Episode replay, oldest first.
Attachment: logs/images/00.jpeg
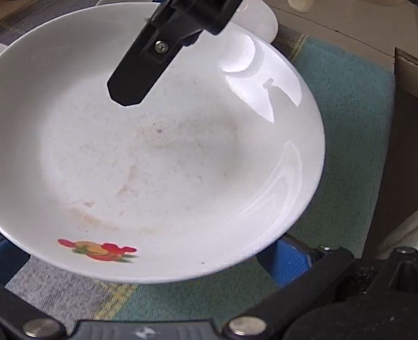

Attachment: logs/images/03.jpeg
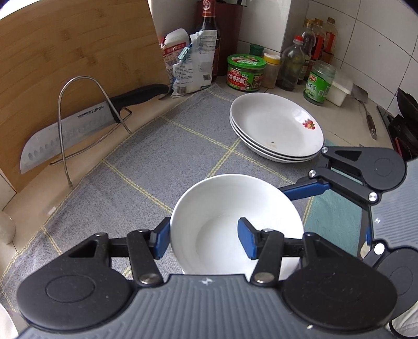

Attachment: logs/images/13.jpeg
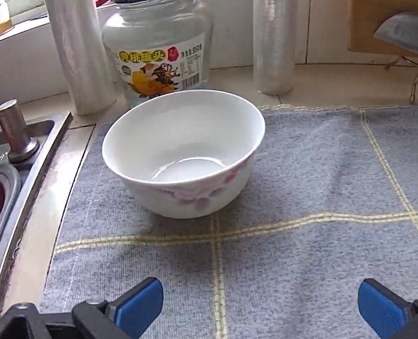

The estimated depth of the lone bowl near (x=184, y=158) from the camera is 27.7 centimetres.
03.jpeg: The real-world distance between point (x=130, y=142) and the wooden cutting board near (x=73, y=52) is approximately 19.2 centimetres.
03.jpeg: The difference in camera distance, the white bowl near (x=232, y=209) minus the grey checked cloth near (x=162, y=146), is -14.3 centimetres.
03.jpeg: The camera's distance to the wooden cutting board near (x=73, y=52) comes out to 19.6 centimetres.
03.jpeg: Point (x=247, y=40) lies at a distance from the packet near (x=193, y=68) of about 24.9 centimetres.
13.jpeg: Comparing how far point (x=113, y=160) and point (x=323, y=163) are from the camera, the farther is point (x=323, y=163).
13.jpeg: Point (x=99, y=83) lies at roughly 36.8 centimetres from the camera.
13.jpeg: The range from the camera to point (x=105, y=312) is 10.0 centimetres.
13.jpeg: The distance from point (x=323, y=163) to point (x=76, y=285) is 20.8 centimetres.
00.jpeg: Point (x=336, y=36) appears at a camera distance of 38.4 centimetres.
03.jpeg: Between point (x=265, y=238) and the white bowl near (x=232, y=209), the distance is 7.9 centimetres.
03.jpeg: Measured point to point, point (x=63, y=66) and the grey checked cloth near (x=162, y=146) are 21.9 centimetres apart.
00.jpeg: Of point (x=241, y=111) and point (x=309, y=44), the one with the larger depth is point (x=309, y=44).
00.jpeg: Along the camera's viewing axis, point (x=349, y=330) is 6.1 centimetres out.
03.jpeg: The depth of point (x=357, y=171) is 12.2 centimetres.
